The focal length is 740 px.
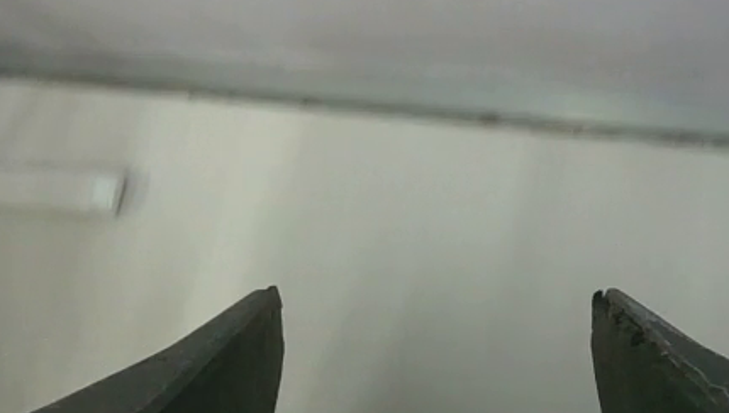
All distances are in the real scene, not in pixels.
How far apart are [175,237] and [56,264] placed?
11.0 cm

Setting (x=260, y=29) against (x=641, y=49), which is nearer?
(x=641, y=49)

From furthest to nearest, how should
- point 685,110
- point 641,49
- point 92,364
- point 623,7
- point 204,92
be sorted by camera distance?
1. point 204,92
2. point 92,364
3. point 685,110
4. point 641,49
5. point 623,7

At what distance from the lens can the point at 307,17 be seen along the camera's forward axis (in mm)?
444

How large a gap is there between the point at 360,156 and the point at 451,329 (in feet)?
0.42

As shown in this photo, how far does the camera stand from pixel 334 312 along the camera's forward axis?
43.8 cm

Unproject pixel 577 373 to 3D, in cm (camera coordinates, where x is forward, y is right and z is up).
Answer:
(36.0, 10.8, -8.4)

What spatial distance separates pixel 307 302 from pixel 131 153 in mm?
202

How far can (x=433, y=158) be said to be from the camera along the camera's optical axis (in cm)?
43.8

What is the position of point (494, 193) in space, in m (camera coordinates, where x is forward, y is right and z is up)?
(0.412, 0.074, 0.007)

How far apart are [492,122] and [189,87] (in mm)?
249

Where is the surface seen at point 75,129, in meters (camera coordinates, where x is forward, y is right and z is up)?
(0.598, -0.223, 0.060)

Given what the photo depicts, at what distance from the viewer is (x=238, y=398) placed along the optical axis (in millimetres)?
118

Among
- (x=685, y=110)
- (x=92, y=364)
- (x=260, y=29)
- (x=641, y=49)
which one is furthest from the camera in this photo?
(x=92, y=364)

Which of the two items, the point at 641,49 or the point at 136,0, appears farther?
the point at 136,0

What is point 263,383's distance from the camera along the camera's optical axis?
0.441 ft

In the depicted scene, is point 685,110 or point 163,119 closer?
point 685,110

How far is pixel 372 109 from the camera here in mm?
477

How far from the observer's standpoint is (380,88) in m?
0.48

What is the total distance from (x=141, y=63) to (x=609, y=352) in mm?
537

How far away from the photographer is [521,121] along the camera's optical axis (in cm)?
42.2

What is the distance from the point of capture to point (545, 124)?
414 millimetres

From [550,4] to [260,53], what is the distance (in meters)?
0.25
